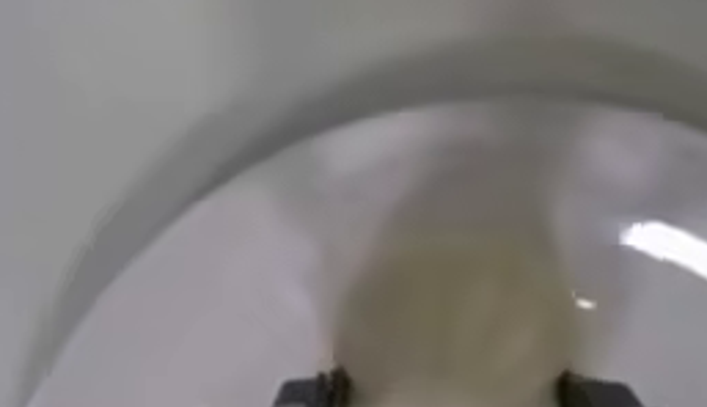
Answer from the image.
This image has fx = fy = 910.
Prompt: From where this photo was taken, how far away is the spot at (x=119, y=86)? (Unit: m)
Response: Looks like 0.297 metres.

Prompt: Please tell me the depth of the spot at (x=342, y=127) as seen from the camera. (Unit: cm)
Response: The spot at (x=342, y=127) sits about 26.6 centimetres away.

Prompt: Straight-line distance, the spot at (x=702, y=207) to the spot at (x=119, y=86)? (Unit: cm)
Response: About 18.6 centimetres.

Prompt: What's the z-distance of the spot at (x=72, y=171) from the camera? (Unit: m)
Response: Roughly 0.297 metres.

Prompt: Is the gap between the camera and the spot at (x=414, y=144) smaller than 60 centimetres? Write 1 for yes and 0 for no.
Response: 1

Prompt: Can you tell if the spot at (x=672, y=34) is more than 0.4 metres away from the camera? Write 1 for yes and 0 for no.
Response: 0

